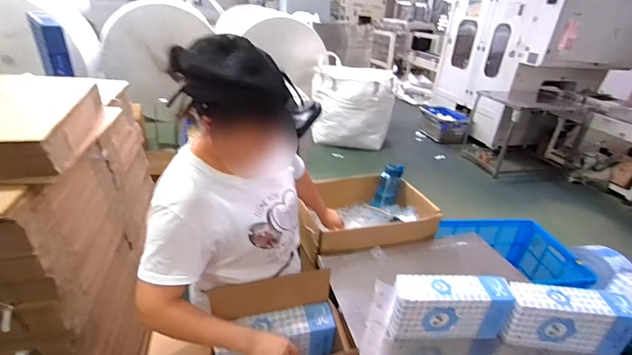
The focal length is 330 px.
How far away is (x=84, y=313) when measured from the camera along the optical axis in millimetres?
1100

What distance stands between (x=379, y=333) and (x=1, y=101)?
137.0 cm

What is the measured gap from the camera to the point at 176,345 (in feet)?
2.77

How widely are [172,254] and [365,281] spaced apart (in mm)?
746

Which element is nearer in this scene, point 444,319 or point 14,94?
point 444,319

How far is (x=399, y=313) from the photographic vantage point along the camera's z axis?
0.91 meters

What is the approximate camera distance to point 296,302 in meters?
1.00

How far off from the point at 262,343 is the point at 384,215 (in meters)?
1.00

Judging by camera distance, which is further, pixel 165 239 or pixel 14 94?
pixel 14 94

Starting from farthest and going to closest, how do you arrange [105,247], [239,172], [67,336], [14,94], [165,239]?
[105,247] > [14,94] > [67,336] > [239,172] > [165,239]

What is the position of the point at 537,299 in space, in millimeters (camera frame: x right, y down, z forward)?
(649, 358, 914)

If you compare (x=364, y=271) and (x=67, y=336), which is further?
(x=364, y=271)

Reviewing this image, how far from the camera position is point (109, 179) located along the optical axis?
57.22 inches

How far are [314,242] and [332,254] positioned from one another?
0.09 meters

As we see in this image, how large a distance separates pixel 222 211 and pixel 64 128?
24.08 inches

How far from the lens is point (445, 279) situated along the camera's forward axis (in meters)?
0.96

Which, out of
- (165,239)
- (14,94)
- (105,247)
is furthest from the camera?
(105,247)

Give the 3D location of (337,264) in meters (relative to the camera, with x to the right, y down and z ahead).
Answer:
(0.083, 0.331, 1.236)

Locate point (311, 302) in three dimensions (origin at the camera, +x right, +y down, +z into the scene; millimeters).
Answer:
(-10, 386, 1010)

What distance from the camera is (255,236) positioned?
0.82 meters

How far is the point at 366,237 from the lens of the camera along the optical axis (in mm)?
1372

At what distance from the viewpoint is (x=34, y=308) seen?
3.050ft

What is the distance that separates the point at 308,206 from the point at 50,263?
815 mm
